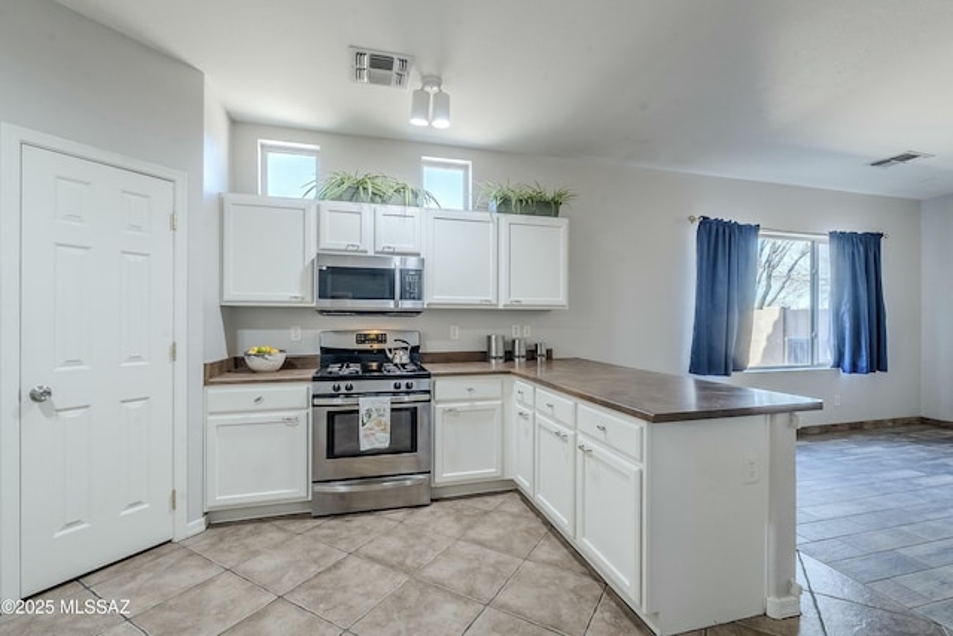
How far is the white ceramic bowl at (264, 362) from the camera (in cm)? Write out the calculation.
Edges: (243, 360), (286, 359)
True size ≈ 30.1 cm
Apparent size = √((286 - 243)² + (360 - 359)²) = 43 px
Focal length ≈ 440 px
Distance = focal length · true size / apparent size = 440 · 30.1 / 43 = 308.0 cm
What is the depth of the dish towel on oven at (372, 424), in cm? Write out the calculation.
Edges: (374, 396), (374, 451)
True size ≈ 36.9 cm
Apparent size = 451 - 396 = 55 px
Distance = focal length · true size / apparent size = 440 · 36.9 / 55 = 295.2 cm
